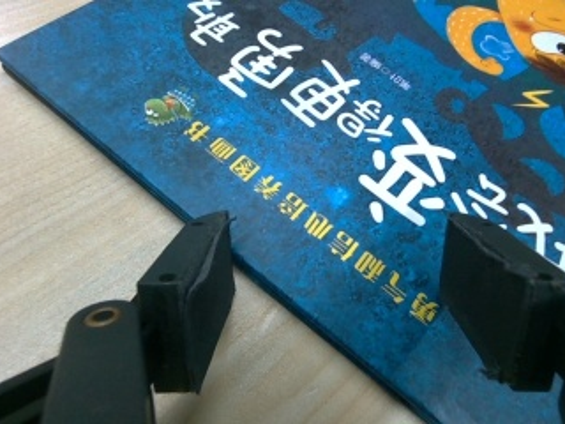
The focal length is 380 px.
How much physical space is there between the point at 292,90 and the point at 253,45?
27 millimetres

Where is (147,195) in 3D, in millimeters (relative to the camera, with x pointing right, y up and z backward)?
(-36, 5, -106)

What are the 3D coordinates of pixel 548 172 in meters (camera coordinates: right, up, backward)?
(0.090, 0.013, -0.123)

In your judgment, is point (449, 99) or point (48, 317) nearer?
point (48, 317)

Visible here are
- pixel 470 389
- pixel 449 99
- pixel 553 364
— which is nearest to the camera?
pixel 553 364

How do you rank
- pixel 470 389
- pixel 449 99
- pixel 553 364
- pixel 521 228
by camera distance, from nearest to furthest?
pixel 553 364, pixel 470 389, pixel 521 228, pixel 449 99

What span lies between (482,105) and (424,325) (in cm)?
9.2

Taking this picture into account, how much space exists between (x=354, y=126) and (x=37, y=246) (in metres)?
0.100

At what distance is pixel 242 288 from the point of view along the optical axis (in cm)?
9.7

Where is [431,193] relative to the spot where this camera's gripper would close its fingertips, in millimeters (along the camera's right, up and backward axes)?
(28, 13, -1)

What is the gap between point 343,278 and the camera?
97 millimetres

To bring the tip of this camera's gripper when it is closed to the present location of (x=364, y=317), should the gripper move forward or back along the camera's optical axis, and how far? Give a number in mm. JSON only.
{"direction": "back", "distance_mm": 20}

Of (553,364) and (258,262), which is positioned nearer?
(553,364)

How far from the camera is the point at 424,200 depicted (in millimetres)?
111

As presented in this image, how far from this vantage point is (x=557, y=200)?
11.6 centimetres

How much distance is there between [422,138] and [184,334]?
99 millimetres

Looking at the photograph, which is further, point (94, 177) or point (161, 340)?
point (94, 177)

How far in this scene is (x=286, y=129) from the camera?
0.391 ft

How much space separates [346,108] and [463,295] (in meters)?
0.074

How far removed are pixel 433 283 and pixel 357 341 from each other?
1.03 inches

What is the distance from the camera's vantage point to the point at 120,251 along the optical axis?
11.3 centimetres

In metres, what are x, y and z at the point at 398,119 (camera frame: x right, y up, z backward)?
(0.040, 0.032, -0.130)

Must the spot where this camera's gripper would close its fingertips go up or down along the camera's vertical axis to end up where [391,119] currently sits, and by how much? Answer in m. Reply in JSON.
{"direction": "up", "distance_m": 0.039}

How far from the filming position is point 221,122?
0.116 m

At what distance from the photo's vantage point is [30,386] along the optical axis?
65 mm

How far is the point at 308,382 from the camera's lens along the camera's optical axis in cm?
10.3

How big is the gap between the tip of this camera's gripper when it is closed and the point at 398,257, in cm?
1.9
